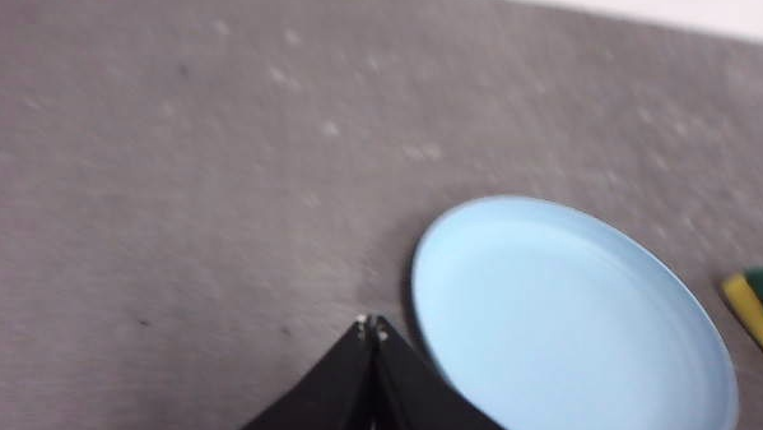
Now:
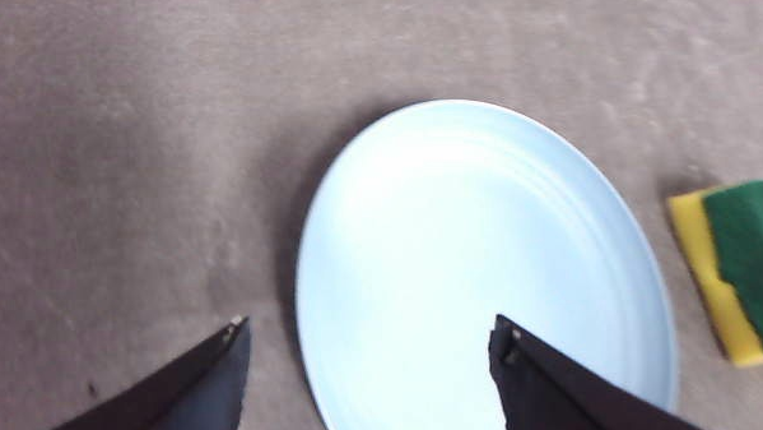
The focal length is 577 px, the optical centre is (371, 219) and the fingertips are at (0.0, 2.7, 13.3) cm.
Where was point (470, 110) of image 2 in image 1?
[530, 205]
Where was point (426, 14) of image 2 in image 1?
[504, 169]
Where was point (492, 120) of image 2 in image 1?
[544, 212]
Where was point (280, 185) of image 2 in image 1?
[404, 245]
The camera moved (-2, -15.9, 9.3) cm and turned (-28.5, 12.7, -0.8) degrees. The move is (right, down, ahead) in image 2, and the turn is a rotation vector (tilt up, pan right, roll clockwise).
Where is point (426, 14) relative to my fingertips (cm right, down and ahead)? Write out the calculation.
In image 1: (504, 169)
Lens distortion: small
Without the rotation = (504, 169) rotated by (28.5, -12.7, 0.8) degrees = (387, -155)
Shift in y = -155 - 14 = -169 px
Pixels from centre = -155 - 219 = -374 px
Depth = (focal length × move down - pixels from centre × move ahead) / shift = (577 × (-15.9) - (-374) × 9.3) / (-169) = (-9174.3 - (-3478.2)) / (-169) = -5696.1 / (-169) = 33.7 cm
Right of the camera = (x - centre x) × depth / focal length = (426 - 371) × 33.7 / 577 = 3.2 cm
Down from the camera = (y - centre y) × depth / focal length = (14 - 219) × 33.7 / 577 = -12.0 cm
Offset = (right, down, depth) - fingertips = (3.2, -12.0, 33.7) - (0.0, 2.7, 13.3) = (3.2, -14.7, 20.4) cm
Between the fingers? no
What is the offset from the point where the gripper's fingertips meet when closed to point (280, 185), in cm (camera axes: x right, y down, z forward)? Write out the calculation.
In image 1: (404, 245)
Lens distortion: small
Without the rotation = (404, 245) rotated by (28.5, -12.7, 0.8) degrees = (271, -65)
Shift in y = -65 - 185 = -250 px
Pixels from centre = -65 - 219 = -284 px
Depth = (focal length × move down - pixels from centre × move ahead) / shift = (577 × (-15.9) - (-284) × 9.3) / (-250) = (-9174.3 - (-2641.2)) / (-250) = -6533.1 / (-250) = 26.1 cm
Right of the camera = (x - centre x) × depth / focal length = (280 - 371) × 26.1 / 577 = -4.1 cm
Down from the camera = (y - centre y) × depth / focal length = (185 - 219) × 26.1 / 577 = -1.5 cm
Offset = (right, down, depth) - fingertips = (-4.1, -1.5, 26.1) - (0.0, 2.7, 13.3) = (-4.1, -4.2, 12.8) cm
Between the fingers? no
